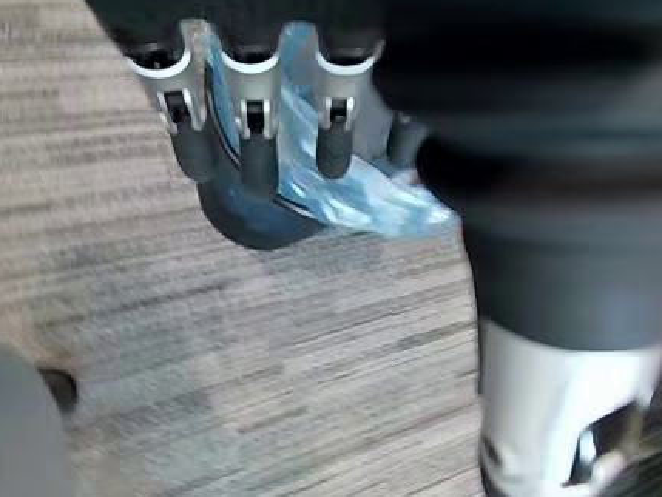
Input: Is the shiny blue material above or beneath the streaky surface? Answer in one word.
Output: Above
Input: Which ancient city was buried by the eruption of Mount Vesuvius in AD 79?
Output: The Roman city of Pompeii was buried by that eruption.
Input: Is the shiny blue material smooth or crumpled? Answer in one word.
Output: Crumpled
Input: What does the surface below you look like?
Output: It is a greyish-brown surface with a streaky, striped pattern.
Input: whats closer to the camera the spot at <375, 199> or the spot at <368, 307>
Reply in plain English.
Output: The closer one is the spot at <375, 199>.
